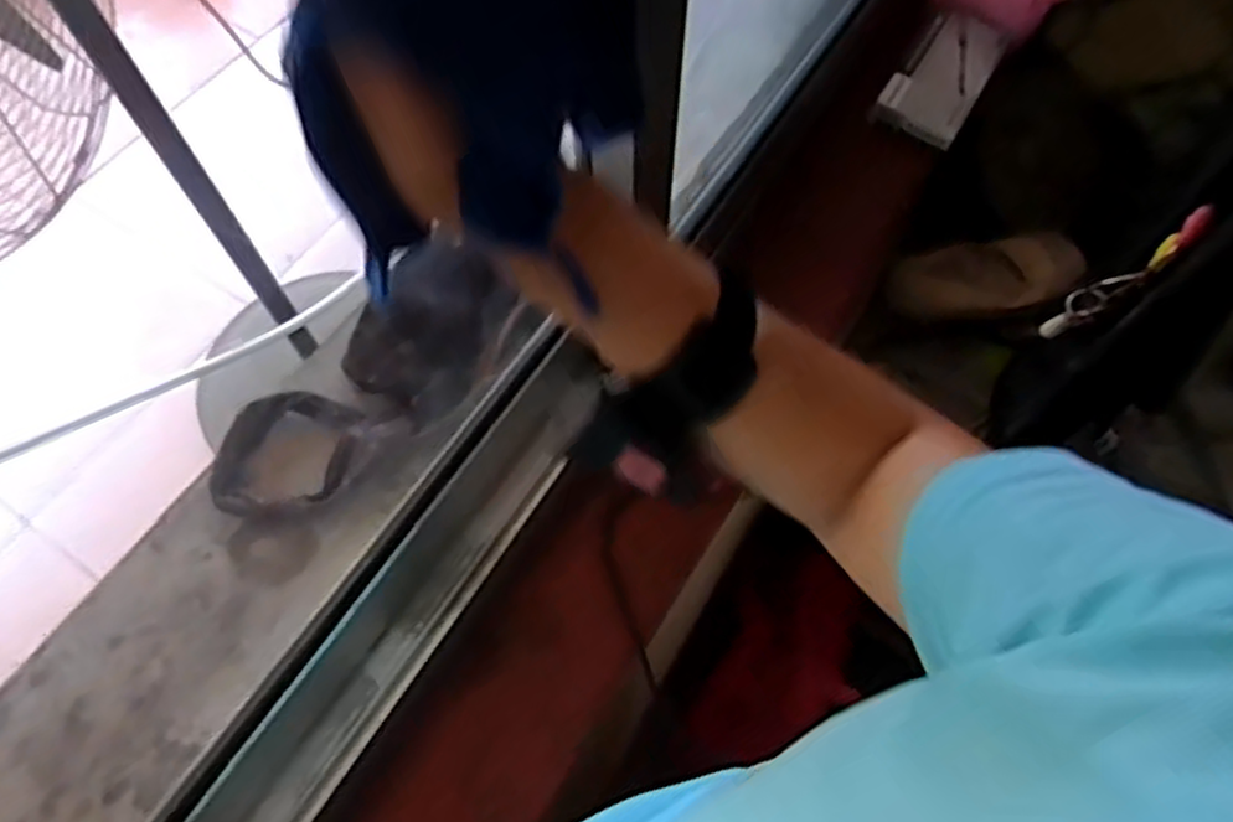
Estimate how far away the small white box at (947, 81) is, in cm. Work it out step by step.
Edge pixels: (977, 19), (909, 135)
Real size ~ 12.3 cm
Size in the image = sqrt((977 - 909)**2 + (135 - 19)**2) = 134 px
Focal length ~ 890 px
Depth = focal length * real size / size in the image = 890 * 12.3 / 134 = 81.7 cm
